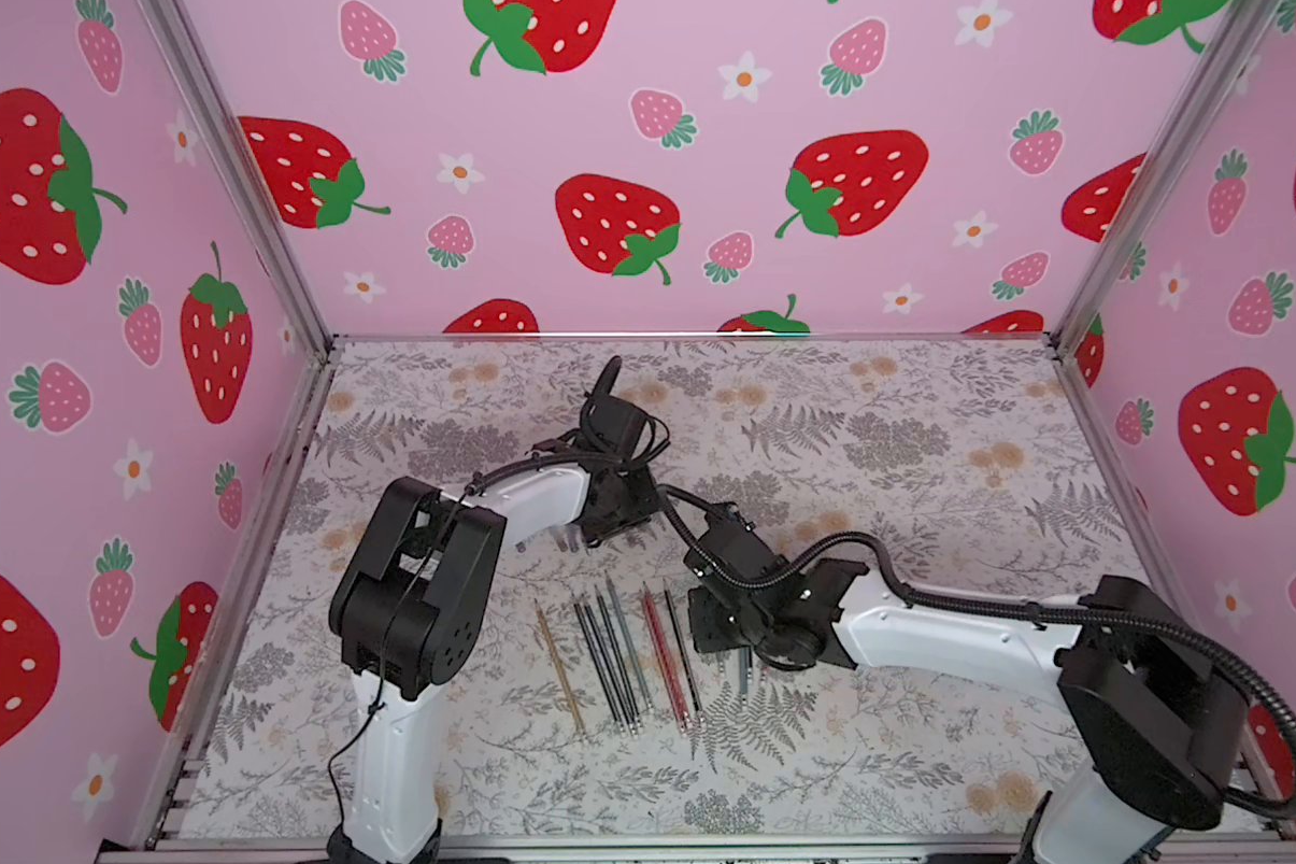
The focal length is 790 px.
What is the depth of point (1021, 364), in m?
1.218
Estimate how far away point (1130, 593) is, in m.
0.493
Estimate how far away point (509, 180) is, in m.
1.071
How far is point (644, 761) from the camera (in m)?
0.840
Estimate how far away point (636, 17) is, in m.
0.902
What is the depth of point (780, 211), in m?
1.106
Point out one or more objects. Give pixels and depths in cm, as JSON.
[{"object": "red pencil", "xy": [675, 691], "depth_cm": 88.7}, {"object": "yellow pencil", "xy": [545, 625], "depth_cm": 94.1}]
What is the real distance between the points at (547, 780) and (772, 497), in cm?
44.7
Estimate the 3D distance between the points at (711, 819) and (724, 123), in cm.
80.8
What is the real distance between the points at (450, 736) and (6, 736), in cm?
38.9
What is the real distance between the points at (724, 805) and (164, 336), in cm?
80.2
